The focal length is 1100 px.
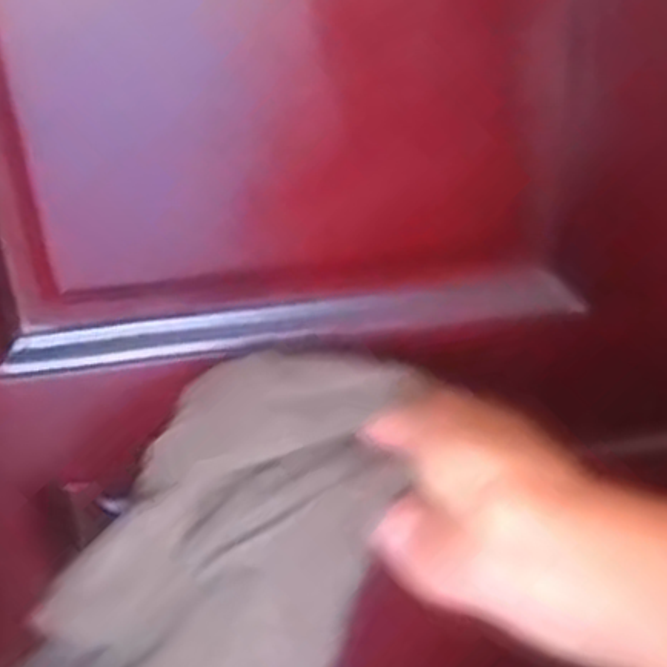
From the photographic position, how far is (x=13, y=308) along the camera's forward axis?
48.3cm

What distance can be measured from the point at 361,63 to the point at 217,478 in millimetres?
182

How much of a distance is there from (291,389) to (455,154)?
0.403 ft

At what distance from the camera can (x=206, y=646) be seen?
456 mm

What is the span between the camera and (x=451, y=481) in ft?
1.336

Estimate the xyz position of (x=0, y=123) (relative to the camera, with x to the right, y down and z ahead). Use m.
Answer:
(-0.136, -0.085, 0.448)

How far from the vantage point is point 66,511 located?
0.551 m

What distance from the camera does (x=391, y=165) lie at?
0.478 meters

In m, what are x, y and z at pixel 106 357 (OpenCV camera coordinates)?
(-0.103, 0.011, 0.497)

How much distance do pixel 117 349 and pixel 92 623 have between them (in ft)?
0.396

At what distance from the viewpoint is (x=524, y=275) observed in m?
0.502

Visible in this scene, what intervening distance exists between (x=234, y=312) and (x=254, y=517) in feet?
0.320

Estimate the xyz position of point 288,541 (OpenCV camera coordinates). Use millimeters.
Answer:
(-19, 87, 458)

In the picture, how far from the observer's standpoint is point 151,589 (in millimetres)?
456

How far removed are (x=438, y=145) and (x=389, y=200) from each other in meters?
0.032

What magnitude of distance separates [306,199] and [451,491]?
0.151 meters

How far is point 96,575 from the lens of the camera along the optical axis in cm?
45.9

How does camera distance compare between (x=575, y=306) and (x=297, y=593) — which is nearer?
(x=297, y=593)

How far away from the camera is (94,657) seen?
18.75 inches

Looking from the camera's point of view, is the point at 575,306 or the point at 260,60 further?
the point at 575,306
